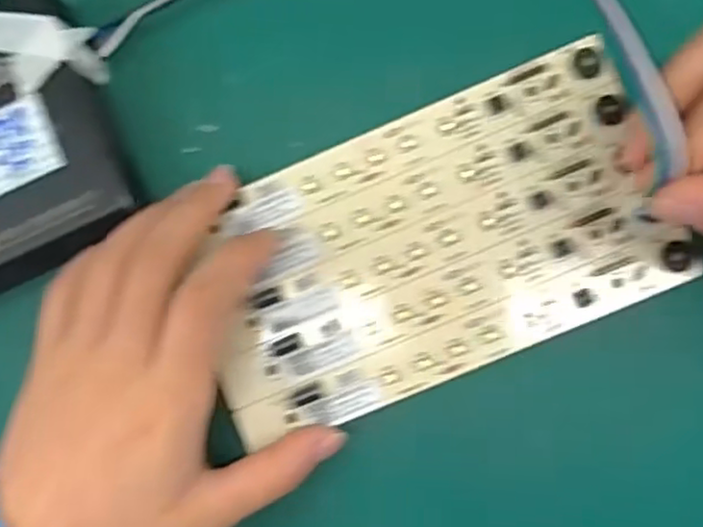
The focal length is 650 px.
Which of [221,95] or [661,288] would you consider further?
[221,95]

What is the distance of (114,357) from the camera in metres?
0.22

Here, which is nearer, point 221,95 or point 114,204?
point 114,204

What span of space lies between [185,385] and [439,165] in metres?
0.12

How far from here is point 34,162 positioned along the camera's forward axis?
0.25 metres

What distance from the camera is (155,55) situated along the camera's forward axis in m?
0.26

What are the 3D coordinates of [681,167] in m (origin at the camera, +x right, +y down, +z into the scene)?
(0.101, -0.029, 0.199)

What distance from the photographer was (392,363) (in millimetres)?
250

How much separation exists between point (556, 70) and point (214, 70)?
13.6 cm

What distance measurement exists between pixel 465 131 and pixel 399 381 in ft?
0.33

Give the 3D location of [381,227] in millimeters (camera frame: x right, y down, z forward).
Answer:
(12, -14, 253)

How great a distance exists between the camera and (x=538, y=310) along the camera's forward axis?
0.25 metres

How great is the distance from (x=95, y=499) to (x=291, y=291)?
99 millimetres

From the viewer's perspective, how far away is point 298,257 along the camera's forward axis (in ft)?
0.84

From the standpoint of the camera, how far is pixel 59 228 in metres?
0.25

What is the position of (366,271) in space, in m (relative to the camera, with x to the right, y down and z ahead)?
(0.006, 0.003, 0.253)

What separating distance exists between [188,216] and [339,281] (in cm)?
6.2

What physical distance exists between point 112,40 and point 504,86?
15.5cm

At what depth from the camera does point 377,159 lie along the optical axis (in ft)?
0.83

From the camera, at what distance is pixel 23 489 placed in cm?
22.2
